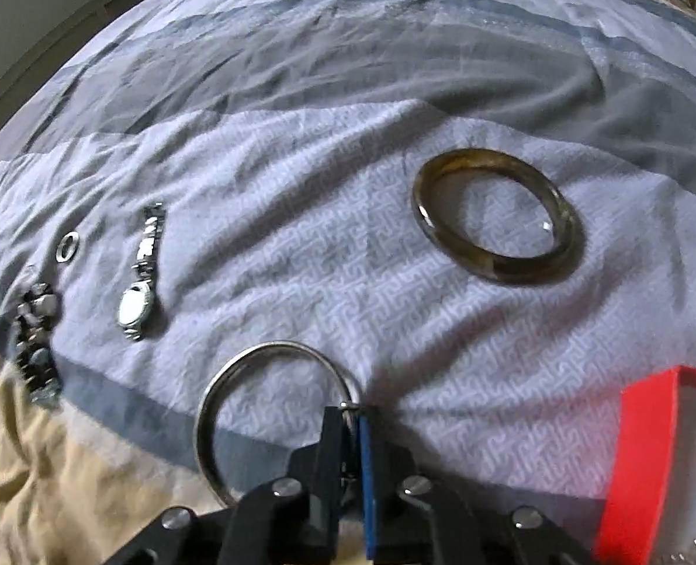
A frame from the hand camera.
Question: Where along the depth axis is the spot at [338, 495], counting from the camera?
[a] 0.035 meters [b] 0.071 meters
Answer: b

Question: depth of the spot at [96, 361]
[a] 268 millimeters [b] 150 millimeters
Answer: b

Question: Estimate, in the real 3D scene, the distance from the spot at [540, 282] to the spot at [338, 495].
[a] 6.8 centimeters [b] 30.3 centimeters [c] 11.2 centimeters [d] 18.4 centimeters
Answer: c

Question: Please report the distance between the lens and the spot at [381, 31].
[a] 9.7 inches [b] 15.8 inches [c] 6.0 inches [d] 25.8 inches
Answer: a

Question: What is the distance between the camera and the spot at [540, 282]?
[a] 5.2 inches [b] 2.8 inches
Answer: a

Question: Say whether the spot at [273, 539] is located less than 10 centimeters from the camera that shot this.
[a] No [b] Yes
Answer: b

